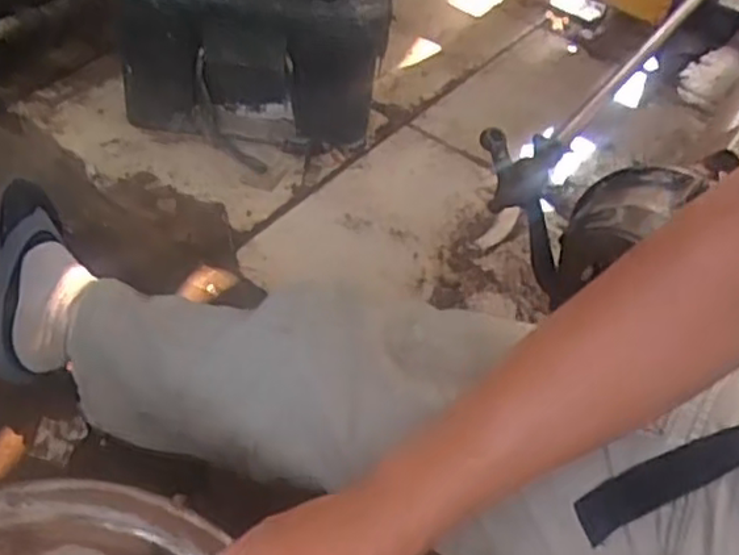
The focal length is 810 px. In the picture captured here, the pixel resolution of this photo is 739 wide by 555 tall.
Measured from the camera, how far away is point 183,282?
3.331ft

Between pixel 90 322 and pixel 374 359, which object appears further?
pixel 90 322

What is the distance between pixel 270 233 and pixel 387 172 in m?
0.226

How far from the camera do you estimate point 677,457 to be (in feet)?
1.461

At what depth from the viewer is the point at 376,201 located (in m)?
1.134

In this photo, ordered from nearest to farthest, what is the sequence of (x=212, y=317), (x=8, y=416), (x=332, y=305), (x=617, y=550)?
(x=617, y=550)
(x=332, y=305)
(x=212, y=317)
(x=8, y=416)

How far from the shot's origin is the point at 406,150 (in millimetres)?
1221

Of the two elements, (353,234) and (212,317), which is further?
(353,234)

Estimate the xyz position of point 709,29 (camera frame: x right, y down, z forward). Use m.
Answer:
(0.511, -0.375, 1.270)

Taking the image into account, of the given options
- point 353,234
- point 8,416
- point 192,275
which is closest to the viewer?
point 8,416

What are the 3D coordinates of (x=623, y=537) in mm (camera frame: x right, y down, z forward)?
(134, 138, 444)

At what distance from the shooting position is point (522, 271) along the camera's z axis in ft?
3.566

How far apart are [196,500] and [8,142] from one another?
60.5 cm

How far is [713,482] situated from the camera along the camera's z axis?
1.394 feet

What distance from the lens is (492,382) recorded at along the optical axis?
410mm

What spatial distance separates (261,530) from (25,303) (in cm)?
49.5

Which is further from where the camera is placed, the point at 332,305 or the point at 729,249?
the point at 332,305

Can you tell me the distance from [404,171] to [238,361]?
59.7cm

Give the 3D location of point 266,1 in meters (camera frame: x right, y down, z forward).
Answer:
(-0.134, -0.356, 1.041)

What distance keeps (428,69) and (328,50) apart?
1.034ft

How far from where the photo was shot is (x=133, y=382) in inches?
29.24

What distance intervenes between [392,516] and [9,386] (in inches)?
23.49

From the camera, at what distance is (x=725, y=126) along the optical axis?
1.032 meters
